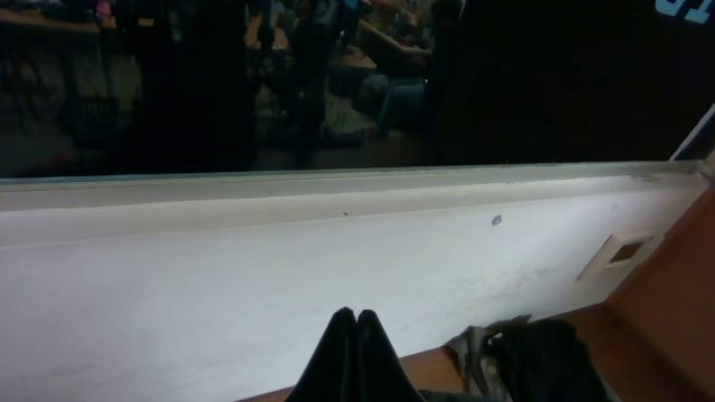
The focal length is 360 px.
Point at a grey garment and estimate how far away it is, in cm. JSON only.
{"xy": [477, 364], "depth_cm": 65.9}
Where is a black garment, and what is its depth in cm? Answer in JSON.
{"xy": [540, 352], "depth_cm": 65.4}
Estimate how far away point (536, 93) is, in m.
0.464
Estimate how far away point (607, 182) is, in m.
0.599
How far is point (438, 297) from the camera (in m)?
0.587
